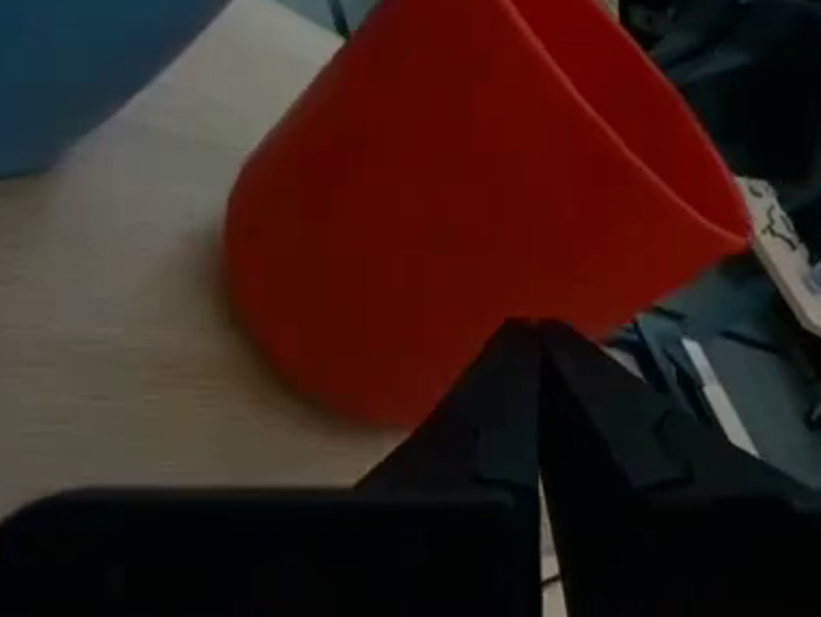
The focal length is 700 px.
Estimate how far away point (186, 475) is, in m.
0.124
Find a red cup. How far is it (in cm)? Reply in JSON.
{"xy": [485, 182], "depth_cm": 12.4}
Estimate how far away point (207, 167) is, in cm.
18.5
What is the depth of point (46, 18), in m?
0.111
